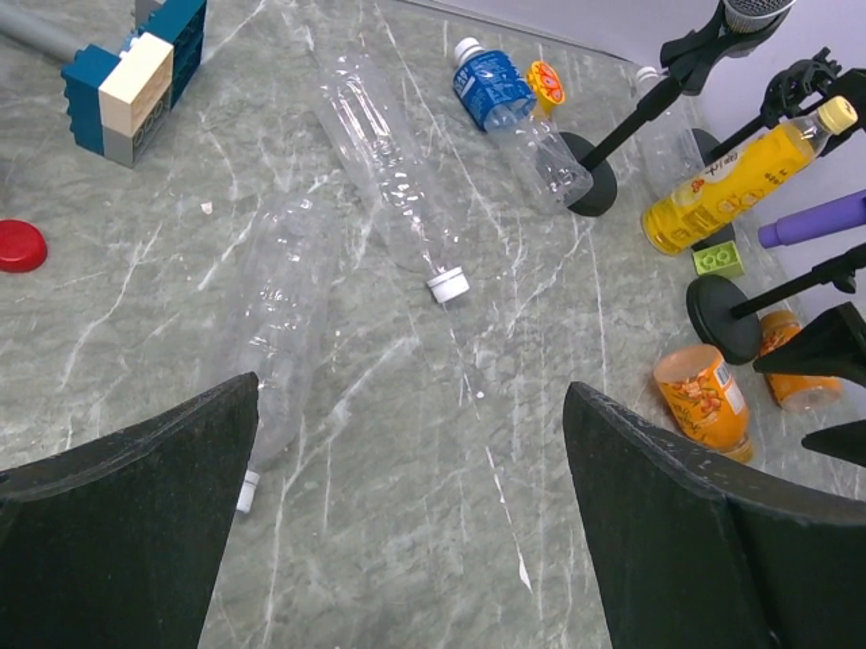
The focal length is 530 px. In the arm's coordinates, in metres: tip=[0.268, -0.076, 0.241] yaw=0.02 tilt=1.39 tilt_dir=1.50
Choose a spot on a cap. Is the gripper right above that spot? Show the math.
Cap: pixel (22, 242)
Where the gripper would land: (260, 507)
Offset right in the image ≈ -0.167 m
Offset up in the image ≈ 0.136 m
Image right, in the arm's axes = (cos(yaw), sin(yaw)) = (cos(0.02), sin(0.02)) = (1.000, 0.020)
Image up, in the arm's axes = (-sin(yaw), cos(yaw)) = (-0.020, 1.000)
Move = offset right * image right + offset up * image up = -0.167 * (1.000, 0.020) + 0.136 * (-0.020, 1.000) = (-0.170, 0.133) m
Goal = tip + move = (0.268, -0.076) + (-0.170, 0.133) = (0.098, 0.057) m
Distance to move = sqrt((-0.170)^2 + 0.133^2) = 0.216 m
Lined up (within 0.02 m)? 0.216 >= 0.02, so no
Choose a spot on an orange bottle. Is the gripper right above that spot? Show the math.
Orange bottle: pixel (696, 381)
Where the gripper would land: (260, 507)
Offset right in the image ≈ 0.352 m
Offset up in the image ≈ 0.130 m
Image right, in the arm's axes = (cos(yaw), sin(yaw)) = (cos(0.02), sin(0.02)) = (1.000, 0.020)
Image up, in the arm's axes = (-sin(yaw), cos(yaw)) = (-0.020, 1.000)
Move = offset right * image right + offset up * image up = 0.352 * (1.000, 0.020) + 0.130 * (-0.020, 1.000) = (0.349, 0.137) m
Goal = tip + move = (0.268, -0.076) + (0.349, 0.137) = (0.617, 0.061) m
Distance to move = sqrt(0.349^2 + 0.137^2) = 0.375 m
Lined up (within 0.02 m)? 0.375 >= 0.02, so no
